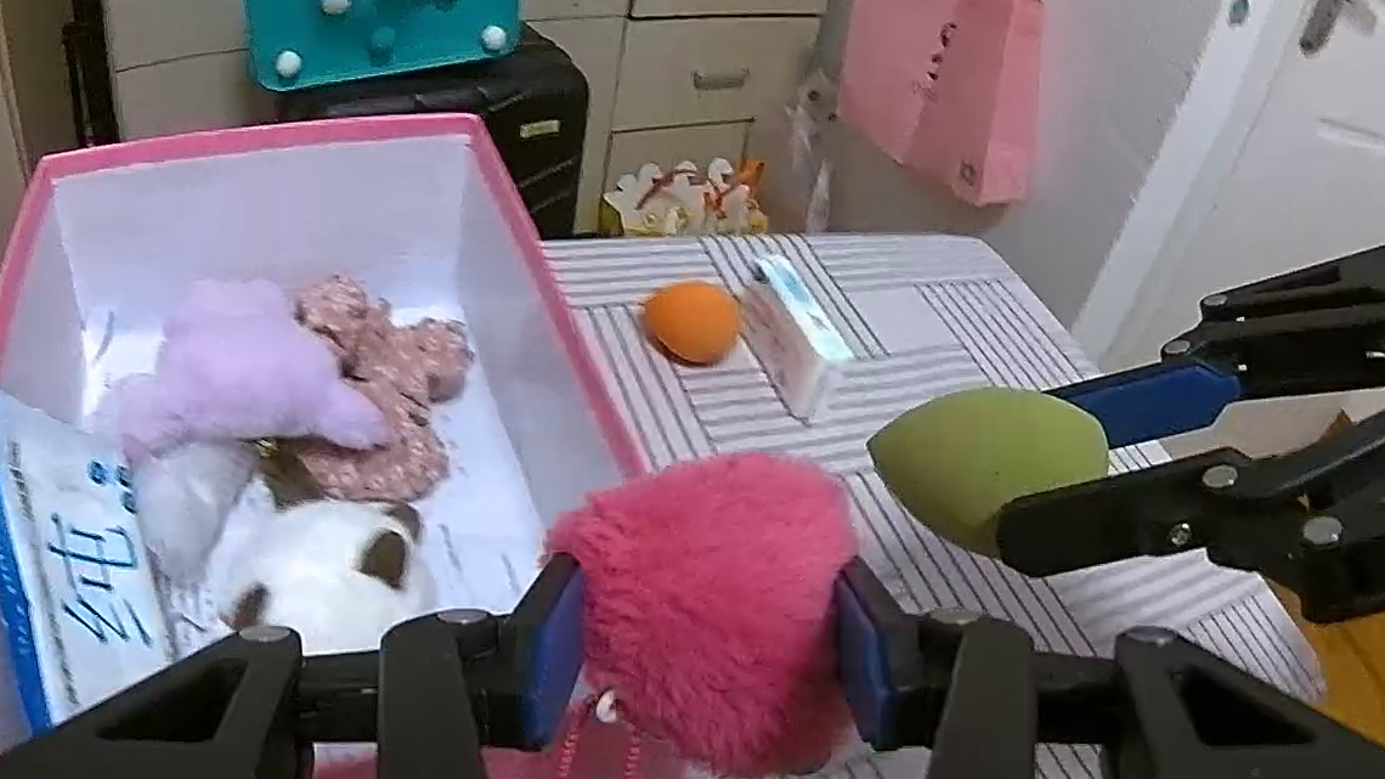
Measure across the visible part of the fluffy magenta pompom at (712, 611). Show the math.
Real size ≈ 5.6 cm
Endpoints: (688, 463), (741, 778)
Apparent size = √((741 − 688)² + (778 − 463)²) = 319 px
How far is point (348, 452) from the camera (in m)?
0.347
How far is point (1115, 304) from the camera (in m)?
1.023
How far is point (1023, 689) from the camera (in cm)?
8.8
